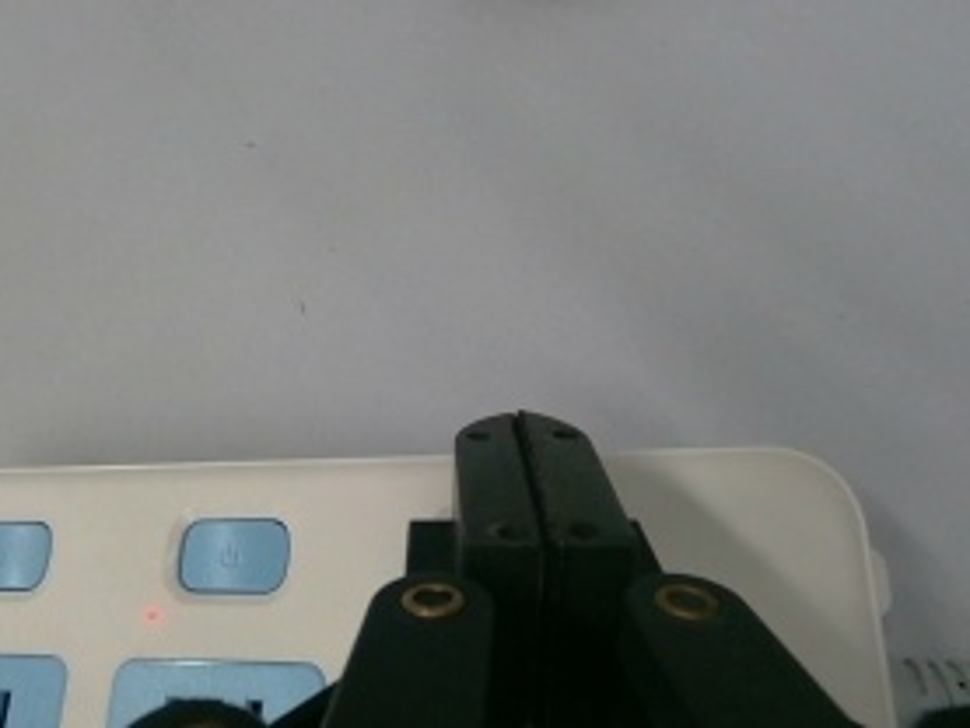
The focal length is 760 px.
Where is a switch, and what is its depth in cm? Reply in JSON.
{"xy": [232, 551], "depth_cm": 11.9}
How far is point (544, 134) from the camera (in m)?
0.17
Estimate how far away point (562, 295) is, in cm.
15.2
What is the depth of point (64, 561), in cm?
12.4
